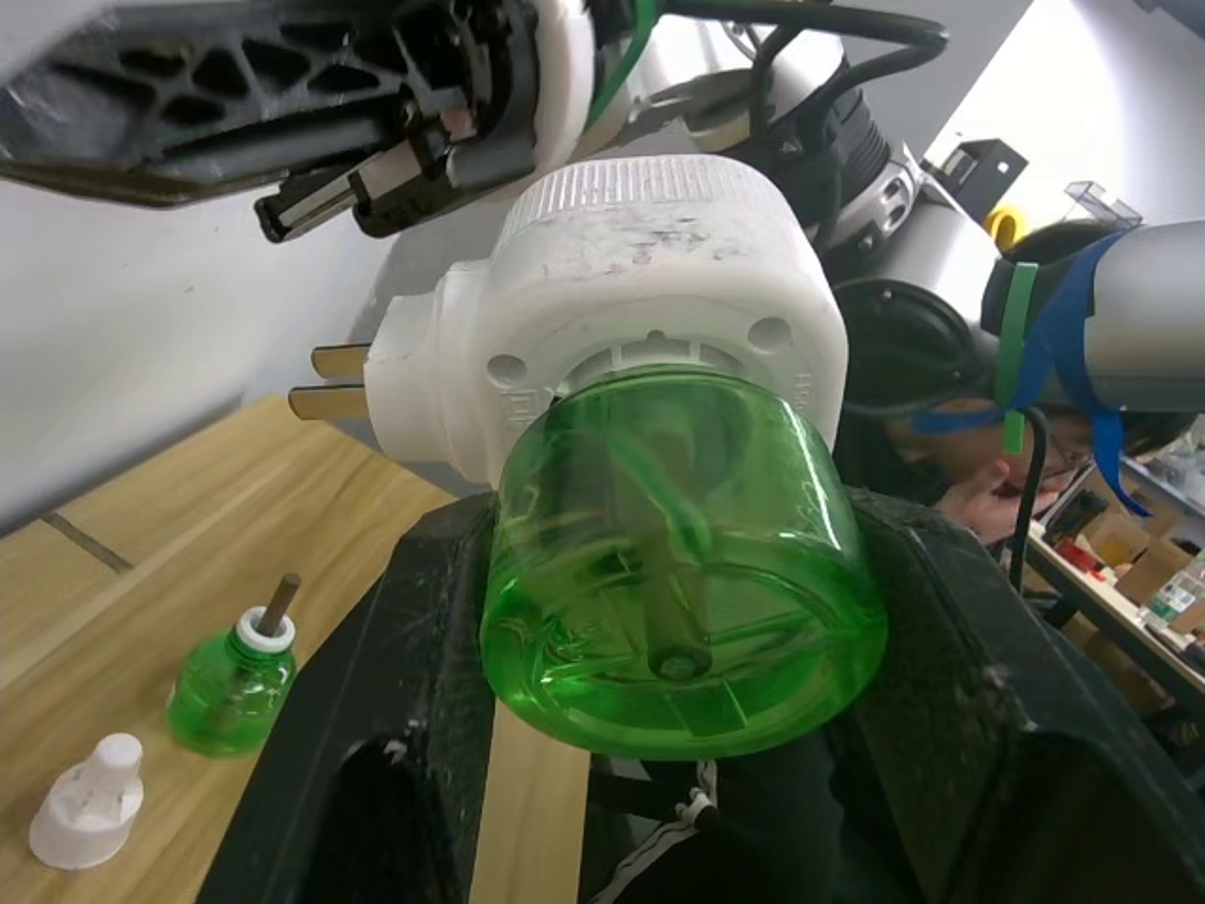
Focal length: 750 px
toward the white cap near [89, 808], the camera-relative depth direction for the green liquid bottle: farther
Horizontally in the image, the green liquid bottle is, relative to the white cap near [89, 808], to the right.
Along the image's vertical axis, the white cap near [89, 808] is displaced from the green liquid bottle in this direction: down.
